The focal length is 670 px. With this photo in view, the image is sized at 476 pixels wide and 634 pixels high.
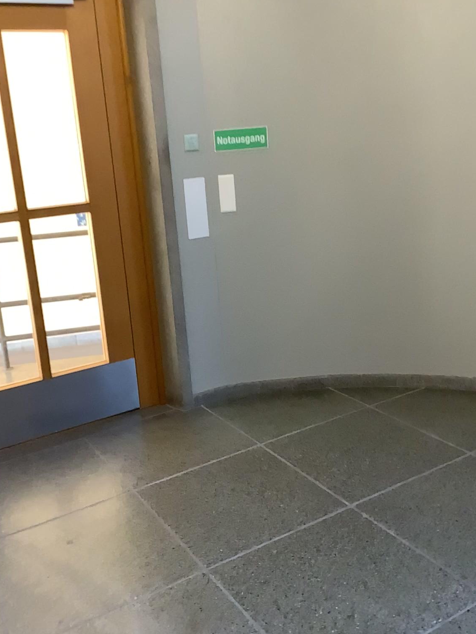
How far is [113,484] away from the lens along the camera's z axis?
3109mm

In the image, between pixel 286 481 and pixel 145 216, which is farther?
pixel 145 216

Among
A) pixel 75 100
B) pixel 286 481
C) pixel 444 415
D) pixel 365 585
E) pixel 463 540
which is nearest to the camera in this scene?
pixel 365 585

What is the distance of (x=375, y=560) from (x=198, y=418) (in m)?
1.52

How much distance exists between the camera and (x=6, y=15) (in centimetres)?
309

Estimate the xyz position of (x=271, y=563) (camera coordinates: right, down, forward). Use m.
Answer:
(0.12, 0.89, 2.48)

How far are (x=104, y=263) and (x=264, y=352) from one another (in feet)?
3.53

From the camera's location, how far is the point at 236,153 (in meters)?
3.67

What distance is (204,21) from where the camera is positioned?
3461 millimetres

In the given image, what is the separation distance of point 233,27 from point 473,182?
1.52 metres

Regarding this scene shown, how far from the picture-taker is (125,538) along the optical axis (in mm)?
2697

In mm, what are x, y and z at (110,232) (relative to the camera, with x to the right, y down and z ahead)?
(-695, -461, 3628)

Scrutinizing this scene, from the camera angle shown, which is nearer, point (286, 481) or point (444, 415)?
point (286, 481)

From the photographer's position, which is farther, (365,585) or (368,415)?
(368,415)

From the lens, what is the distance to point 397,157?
143 inches

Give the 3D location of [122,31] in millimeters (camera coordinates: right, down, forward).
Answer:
(-582, -1449, 3322)

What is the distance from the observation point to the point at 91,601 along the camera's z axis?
2359 mm

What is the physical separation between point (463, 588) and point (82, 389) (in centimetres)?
219

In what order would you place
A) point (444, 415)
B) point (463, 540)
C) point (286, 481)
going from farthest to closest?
point (444, 415), point (286, 481), point (463, 540)

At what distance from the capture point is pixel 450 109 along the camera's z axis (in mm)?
3498

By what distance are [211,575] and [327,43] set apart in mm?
2676

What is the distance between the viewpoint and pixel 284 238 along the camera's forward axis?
382 cm

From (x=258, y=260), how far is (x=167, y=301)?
574mm
